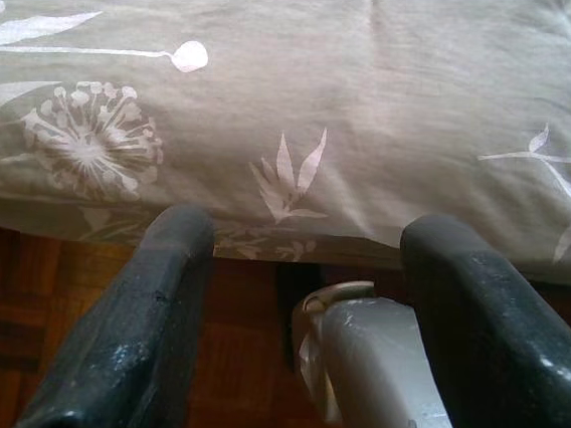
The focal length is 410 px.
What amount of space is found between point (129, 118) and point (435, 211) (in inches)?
7.96

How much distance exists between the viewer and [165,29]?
0.810 ft

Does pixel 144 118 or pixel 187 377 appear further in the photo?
pixel 144 118

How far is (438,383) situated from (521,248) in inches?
8.56

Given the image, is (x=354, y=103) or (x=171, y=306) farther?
(x=354, y=103)

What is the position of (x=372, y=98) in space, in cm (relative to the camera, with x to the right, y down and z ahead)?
(5.4, -7.1, 24.8)

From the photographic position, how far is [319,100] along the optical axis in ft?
0.81

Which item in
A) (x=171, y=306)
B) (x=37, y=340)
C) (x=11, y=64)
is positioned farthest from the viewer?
(x=37, y=340)

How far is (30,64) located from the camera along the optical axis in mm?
243

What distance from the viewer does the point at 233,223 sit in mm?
282

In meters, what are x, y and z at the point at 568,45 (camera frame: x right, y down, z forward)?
(0.179, -0.107, 0.253)

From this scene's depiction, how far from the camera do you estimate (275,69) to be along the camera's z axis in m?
0.25

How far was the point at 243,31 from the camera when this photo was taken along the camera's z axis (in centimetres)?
24.8

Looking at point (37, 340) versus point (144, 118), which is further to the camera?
point (37, 340)

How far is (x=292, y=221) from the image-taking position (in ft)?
0.89

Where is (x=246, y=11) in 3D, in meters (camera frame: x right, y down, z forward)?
(-0.024, -0.127, 0.249)

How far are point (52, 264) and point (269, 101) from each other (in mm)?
596

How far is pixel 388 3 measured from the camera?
25.2 cm

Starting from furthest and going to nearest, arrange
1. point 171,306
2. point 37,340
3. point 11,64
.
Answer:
1. point 37,340
2. point 11,64
3. point 171,306

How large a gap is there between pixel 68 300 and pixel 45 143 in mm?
510

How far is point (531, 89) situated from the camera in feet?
0.82

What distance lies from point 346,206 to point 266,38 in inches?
4.59
